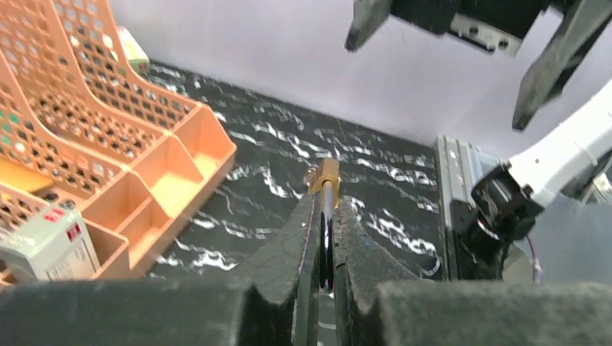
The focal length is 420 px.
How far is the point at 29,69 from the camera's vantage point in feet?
1.879

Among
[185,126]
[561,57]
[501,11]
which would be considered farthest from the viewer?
[185,126]

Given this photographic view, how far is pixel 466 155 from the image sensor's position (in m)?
0.838

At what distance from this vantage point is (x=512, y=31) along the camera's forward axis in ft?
0.814

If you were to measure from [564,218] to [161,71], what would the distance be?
0.812m

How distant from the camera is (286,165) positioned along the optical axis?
0.691 meters

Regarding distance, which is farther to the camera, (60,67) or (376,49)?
(376,49)

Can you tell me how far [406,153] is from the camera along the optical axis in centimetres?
79.8

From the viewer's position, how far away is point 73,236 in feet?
1.244

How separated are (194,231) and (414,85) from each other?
49.5 cm

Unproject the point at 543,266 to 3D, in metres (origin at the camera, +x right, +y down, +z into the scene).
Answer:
(0.382, 0.151, 0.655)

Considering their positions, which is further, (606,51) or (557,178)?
(606,51)

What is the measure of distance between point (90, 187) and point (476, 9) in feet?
1.633

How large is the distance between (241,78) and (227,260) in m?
0.428

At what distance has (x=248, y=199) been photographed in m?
0.618

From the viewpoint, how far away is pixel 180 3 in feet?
2.557

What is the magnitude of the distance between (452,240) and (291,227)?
1.906ft

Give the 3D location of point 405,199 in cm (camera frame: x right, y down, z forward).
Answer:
(16.7, 4.5, 69.9)

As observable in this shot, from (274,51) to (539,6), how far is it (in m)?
0.619

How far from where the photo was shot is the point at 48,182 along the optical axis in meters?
0.544

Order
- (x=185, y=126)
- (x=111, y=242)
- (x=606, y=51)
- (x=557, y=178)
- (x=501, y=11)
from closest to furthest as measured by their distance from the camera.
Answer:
(x=501, y=11) → (x=111, y=242) → (x=557, y=178) → (x=185, y=126) → (x=606, y=51)

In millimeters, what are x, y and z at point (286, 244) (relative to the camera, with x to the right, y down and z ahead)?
(-4, 17, 102)

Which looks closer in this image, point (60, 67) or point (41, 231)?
point (41, 231)
